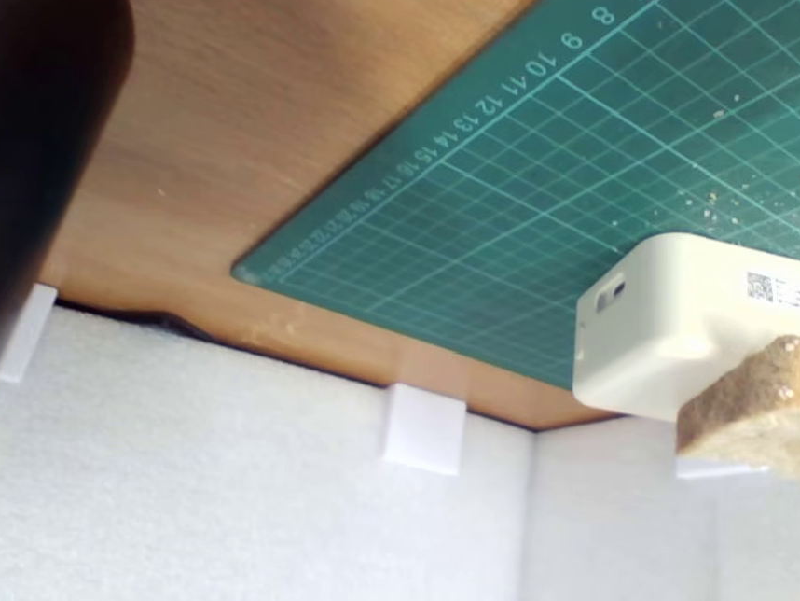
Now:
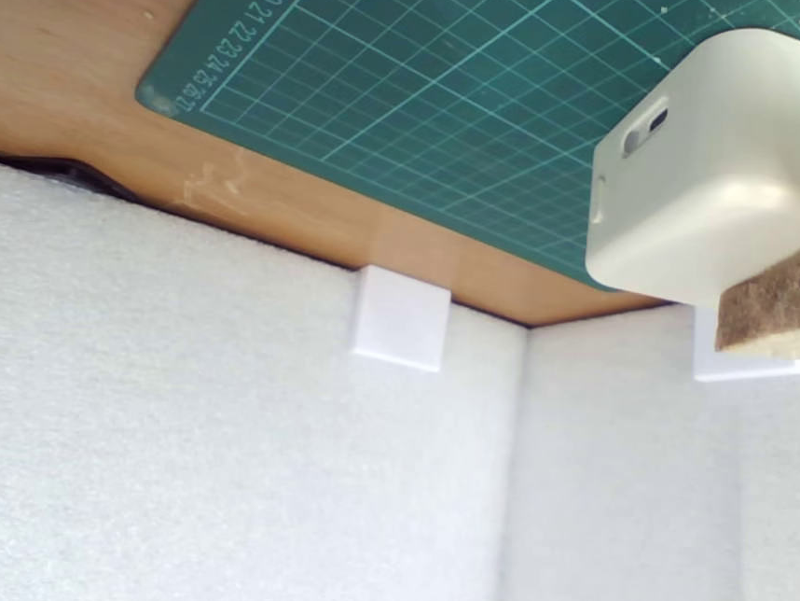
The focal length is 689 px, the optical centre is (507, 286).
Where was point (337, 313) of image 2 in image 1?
[370, 425]
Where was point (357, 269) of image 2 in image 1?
[386, 386]
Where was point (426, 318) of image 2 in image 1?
[445, 428]
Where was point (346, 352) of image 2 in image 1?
[377, 459]
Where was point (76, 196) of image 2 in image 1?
[165, 340]
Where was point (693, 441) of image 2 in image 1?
[678, 532]
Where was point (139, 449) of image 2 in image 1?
[209, 550]
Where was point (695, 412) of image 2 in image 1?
[678, 506]
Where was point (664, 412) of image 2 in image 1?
[653, 506]
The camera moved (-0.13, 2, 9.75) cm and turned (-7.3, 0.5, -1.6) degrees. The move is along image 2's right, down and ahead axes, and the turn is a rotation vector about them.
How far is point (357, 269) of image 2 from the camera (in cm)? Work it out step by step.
Match in image 1: (386, 386)
Lens distortion: small
With the camera's turn undone = (386, 386) rotated by (7.3, -0.5, 1.6) degrees = (380, 294)
Shift in y = 294 - 269 = 25 px
Pixels from centre = 294 - 286 = 8 px
Depth = (focal length * move down - pixels from centre * move ahead) / shift = (689 * 2 - 8 * 9.75) / 25 = (1378 - 78) / 25 = 1300 / 25 = 52.0 cm
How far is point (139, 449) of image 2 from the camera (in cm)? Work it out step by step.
Match in image 1: (209, 550)
Lens distortion: small
With the camera's turn undone = (209, 550) rotated by (7.3, -0.5, 1.6) degrees = (208, 446)
Shift in x = 208 - 139 = 69 px
Pixels from centre = 208 - 507 = -299 px
Depth = (focal length * move right - pixels from centre * move ahead) / shift = (689 * (-0.13) - (-299) * 9.75) / 69 = (-89.57 - (-2915.25)) / 69 = 2825.68 / 69 = 41.0 cm
